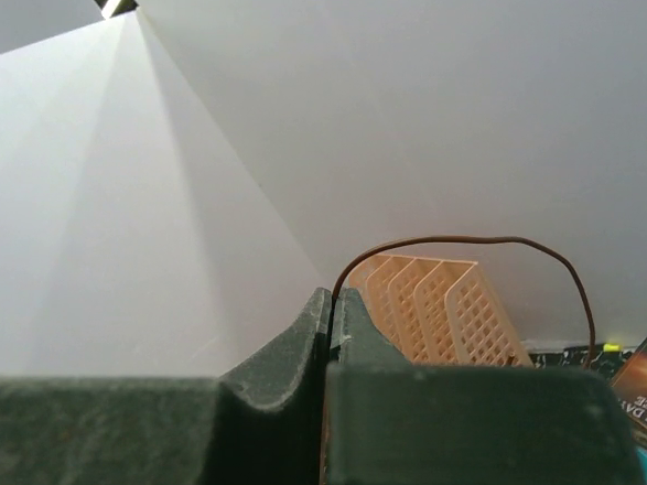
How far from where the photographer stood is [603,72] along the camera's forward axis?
58.5 cm

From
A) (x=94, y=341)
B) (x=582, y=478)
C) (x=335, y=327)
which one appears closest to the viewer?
(x=582, y=478)

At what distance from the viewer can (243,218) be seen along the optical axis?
1.057 m

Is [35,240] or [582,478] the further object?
[35,240]

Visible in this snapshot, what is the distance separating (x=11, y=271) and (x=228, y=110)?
0.502 m

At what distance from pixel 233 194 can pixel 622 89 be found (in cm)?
74.9

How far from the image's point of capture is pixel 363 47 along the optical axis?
76.3 cm

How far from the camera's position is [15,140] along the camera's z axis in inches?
31.72

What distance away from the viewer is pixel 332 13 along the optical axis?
0.759 metres

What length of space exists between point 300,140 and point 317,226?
21.0cm

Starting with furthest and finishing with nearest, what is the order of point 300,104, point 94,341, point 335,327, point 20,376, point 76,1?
point 76,1
point 300,104
point 94,341
point 20,376
point 335,327

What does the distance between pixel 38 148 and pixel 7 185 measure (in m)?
0.080

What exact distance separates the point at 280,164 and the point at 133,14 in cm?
40.9

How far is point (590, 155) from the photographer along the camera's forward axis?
0.654 meters

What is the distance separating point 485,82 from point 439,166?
0.562 ft

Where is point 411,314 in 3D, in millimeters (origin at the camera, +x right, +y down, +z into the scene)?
(173, 141, 923)

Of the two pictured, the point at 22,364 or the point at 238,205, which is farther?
the point at 238,205

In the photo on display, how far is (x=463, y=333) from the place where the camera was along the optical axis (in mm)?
716

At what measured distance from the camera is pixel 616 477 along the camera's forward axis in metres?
0.028

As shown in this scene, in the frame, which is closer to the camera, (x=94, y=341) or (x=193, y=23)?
(x=94, y=341)

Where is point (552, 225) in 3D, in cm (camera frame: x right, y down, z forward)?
(37.3, -2.8, 74.9)

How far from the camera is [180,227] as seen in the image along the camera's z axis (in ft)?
3.148

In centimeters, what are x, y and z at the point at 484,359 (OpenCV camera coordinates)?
(25.5, 18.5, 73.8)
